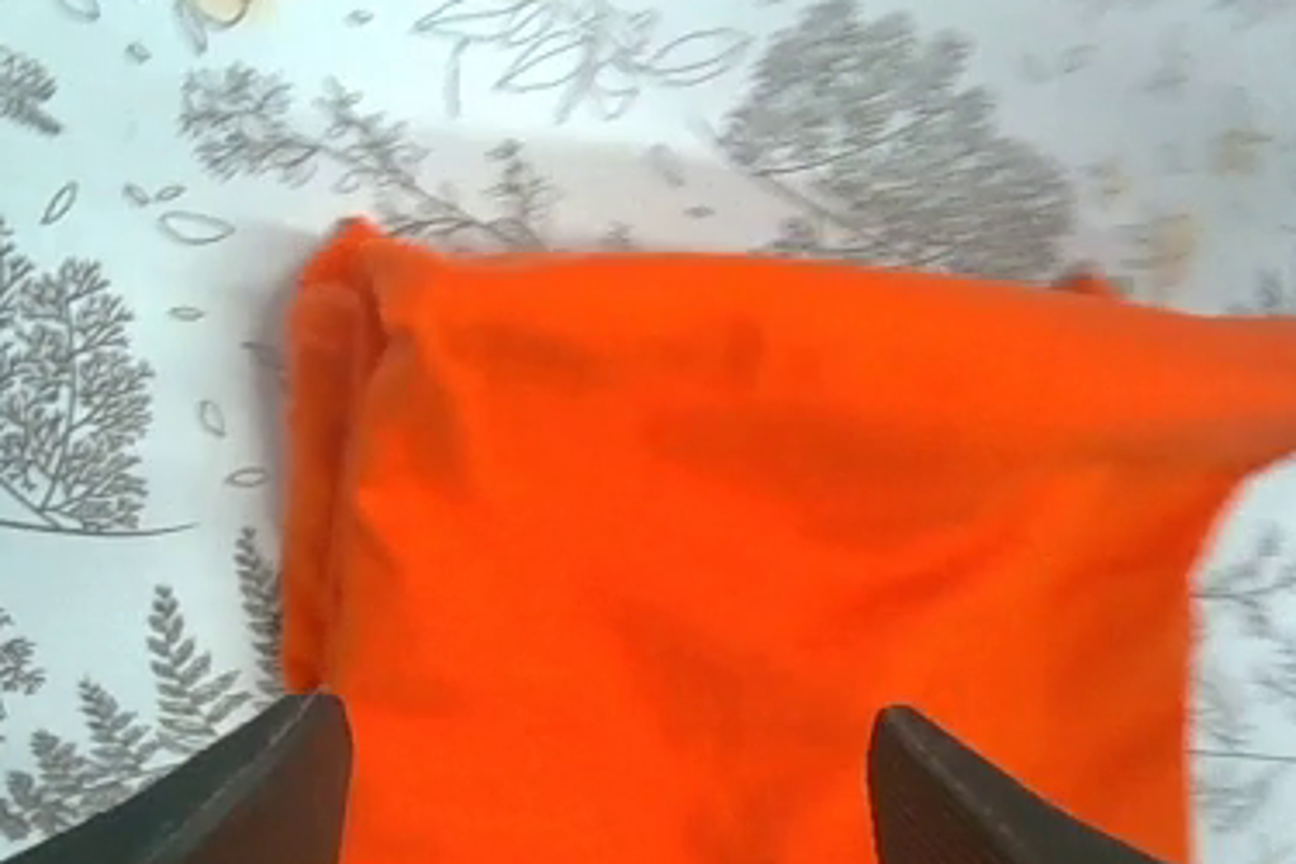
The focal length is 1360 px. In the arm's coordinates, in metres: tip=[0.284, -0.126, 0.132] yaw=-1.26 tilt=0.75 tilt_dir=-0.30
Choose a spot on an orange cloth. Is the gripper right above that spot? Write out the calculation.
Orange cloth: at (641, 520)
Where the gripper would land: (359, 549)
Offset right in the image ≈ 0.052 m
Offset up in the image ≈ -0.001 m
Image right, in the arm's axes = (cos(yaw), sin(yaw)) = (cos(-1.26), sin(-1.26)) = (0.306, -0.952)
Image up, in the arm's axes = (-sin(yaw), cos(yaw)) = (0.952, 0.306)
Move = offset right × image right + offset up × image up = 0.052 × (0.306, -0.952) + (-0.001) × (0.952, 0.306) = (0.015, -0.050) m
Target = tip + move = (0.284, -0.126) + (0.015, -0.050) = (0.299, -0.176) m
Distance to move = √(0.015² + (-0.050)²) = 0.052 m
Lined up (within 0.02 m)? 0.052 ≥ 0.02, so no
